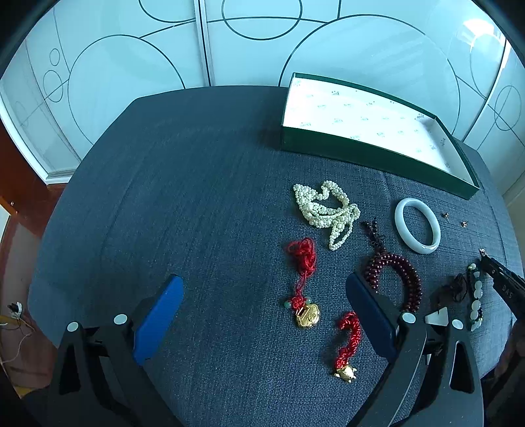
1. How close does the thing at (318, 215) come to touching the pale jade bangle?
around 42 millimetres
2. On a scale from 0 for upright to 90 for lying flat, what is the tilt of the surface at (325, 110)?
around 89 deg
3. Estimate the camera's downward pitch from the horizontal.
around 58 deg
